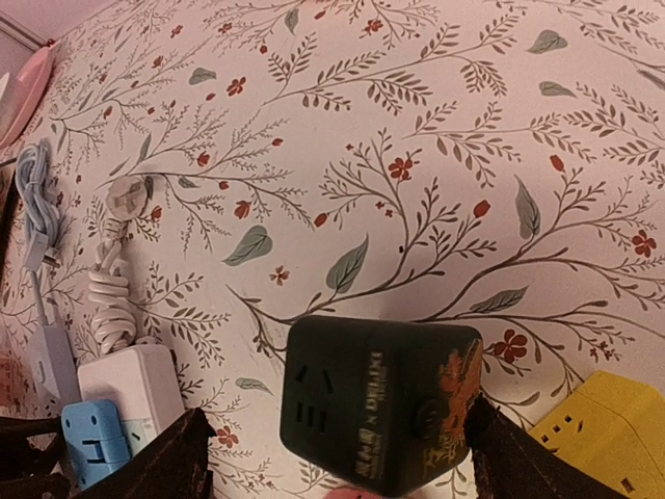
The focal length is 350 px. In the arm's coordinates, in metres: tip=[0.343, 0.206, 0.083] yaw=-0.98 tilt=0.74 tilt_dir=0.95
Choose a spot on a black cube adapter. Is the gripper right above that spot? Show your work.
Black cube adapter: at (405, 399)
Where the gripper would land: (340, 426)
Gap right in the picture ≈ 0.020 m
Gap up in the picture ≈ 0.010 m
Picture right, in the arm's axes = (cos(yaw), sin(yaw)) = (cos(-0.98), sin(-0.98)) = (0.557, -0.830)
Picture up, in the arm's axes = (-sin(yaw), cos(yaw)) = (0.830, 0.557)
Move = gap right * picture right + gap up * picture up = 0.020 * (0.557, -0.830) + 0.010 * (0.830, 0.557) = (0.019, -0.011) m
Target = tip + move = (0.343, 0.206) + (0.019, -0.011) = (0.362, 0.195) m
Distance to move = sqrt(0.019^2 + (-0.011)^2) = 0.022 m
Lined up (within 0.02 m)? 0.022 >= 0.02, so no
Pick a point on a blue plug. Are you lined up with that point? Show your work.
Blue plug: at (98, 447)
Where the gripper would land: (340, 426)
Gap right in the picture ≈ -0.161 m
Gap up in the picture ≈ -0.048 m
Picture right, in the arm's axes = (cos(yaw), sin(yaw)) = (cos(-0.98), sin(-0.98)) = (0.557, -0.830)
Picture up, in the arm's axes = (-sin(yaw), cos(yaw)) = (0.830, 0.557)
Move = gap right * picture right + gap up * picture up = -0.161 * (0.557, -0.830) + (-0.048) * (0.830, 0.557) = (-0.130, 0.107) m
Target = tip + move = (0.343, 0.206) + (-0.130, 0.107) = (0.213, 0.313) m
Distance to move = sqrt((-0.130)^2 + 0.107^2) = 0.168 m
Lined up (within 0.02 m)? 0.168 >= 0.02, so no
